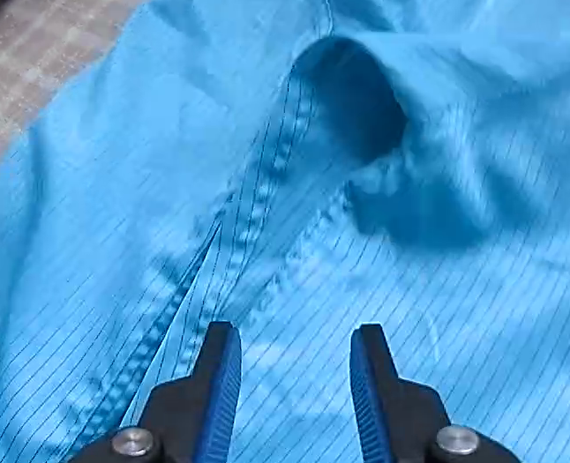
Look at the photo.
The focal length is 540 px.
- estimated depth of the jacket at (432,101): 20.7 centimeters
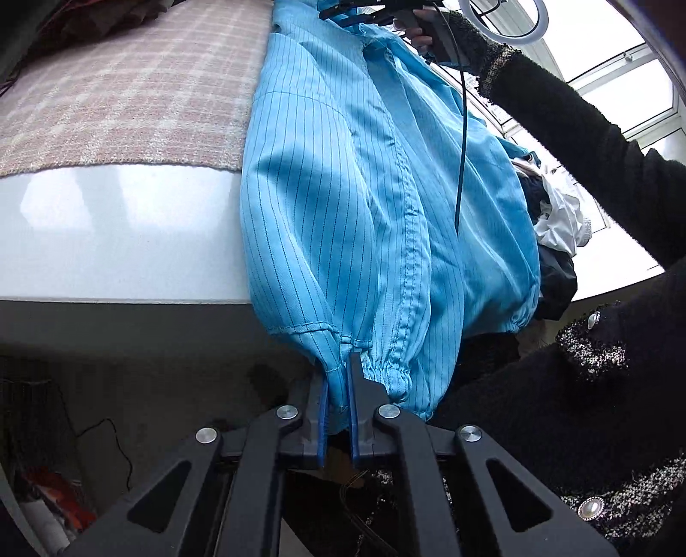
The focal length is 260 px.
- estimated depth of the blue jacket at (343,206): 13.6 centimeters
